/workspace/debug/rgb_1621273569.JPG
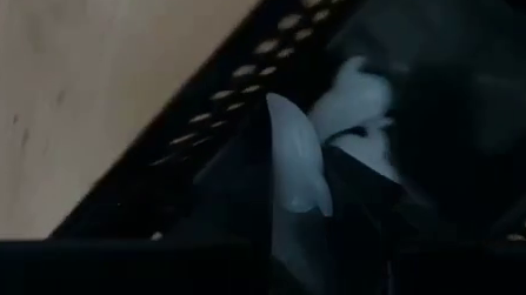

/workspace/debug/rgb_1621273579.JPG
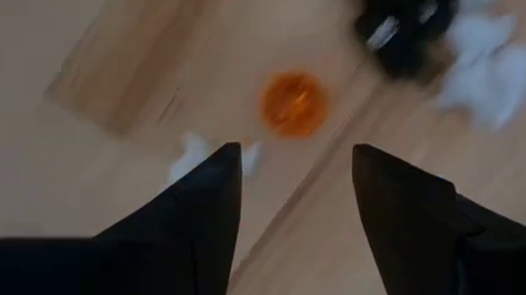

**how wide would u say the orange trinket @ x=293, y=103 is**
24 mm.

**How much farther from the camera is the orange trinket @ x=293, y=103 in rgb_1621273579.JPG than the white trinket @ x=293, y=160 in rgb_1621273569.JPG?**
38 mm.

